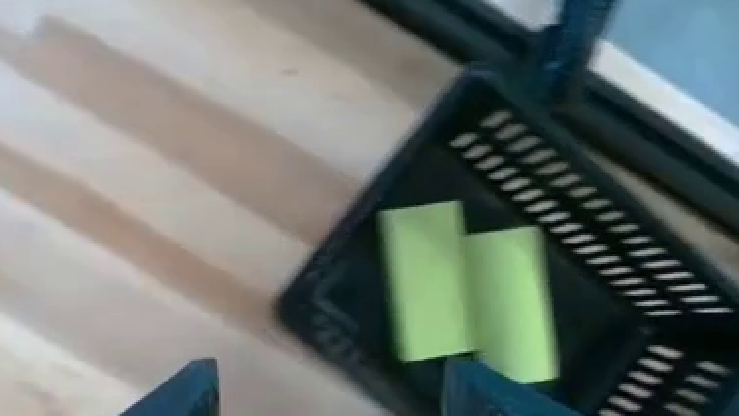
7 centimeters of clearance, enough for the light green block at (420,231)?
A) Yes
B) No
A
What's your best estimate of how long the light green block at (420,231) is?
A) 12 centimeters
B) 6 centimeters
B
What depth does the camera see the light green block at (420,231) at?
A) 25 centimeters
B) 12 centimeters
A
